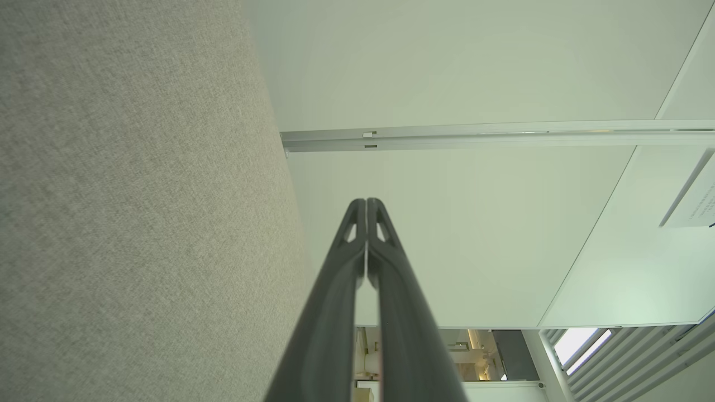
proximity winner point (274, 41) vs point (127, 41):
point (127, 41)
proximity winner point (310, 14) vs point (318, 138):
point (310, 14)
proximity winner point (243, 142) vs point (578, 36):
point (243, 142)
point (234, 51) z-depth:
10.6 in
